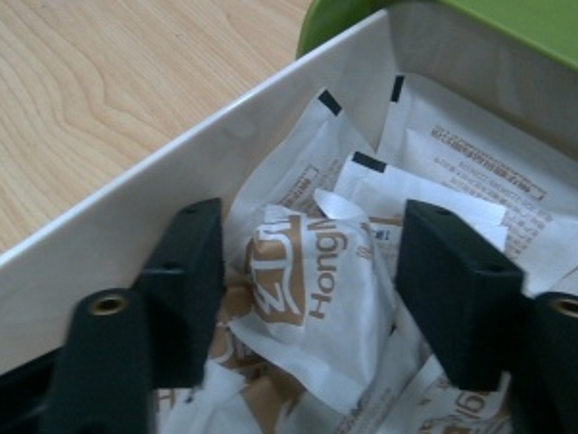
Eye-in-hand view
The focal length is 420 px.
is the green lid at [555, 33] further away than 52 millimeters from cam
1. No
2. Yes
2

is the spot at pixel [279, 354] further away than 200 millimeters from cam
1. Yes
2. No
2

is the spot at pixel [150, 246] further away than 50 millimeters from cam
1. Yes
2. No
1

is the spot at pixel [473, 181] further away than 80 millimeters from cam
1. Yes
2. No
1

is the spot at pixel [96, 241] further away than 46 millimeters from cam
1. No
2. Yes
2

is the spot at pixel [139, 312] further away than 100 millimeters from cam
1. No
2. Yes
1

